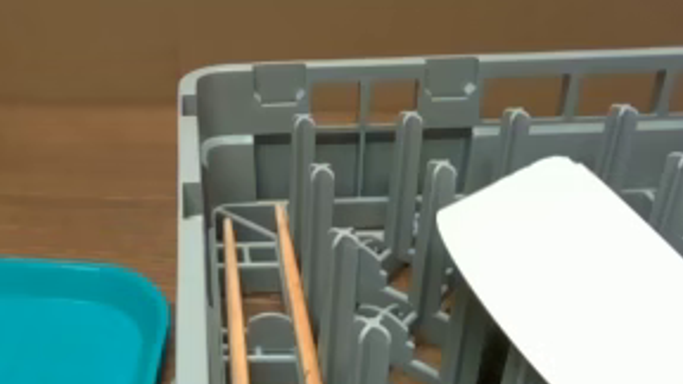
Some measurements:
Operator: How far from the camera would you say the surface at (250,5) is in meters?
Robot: 0.577m
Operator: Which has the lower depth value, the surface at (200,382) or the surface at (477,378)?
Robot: the surface at (200,382)
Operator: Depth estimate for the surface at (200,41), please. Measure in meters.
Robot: 0.592m
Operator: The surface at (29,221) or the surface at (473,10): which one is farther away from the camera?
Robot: the surface at (473,10)
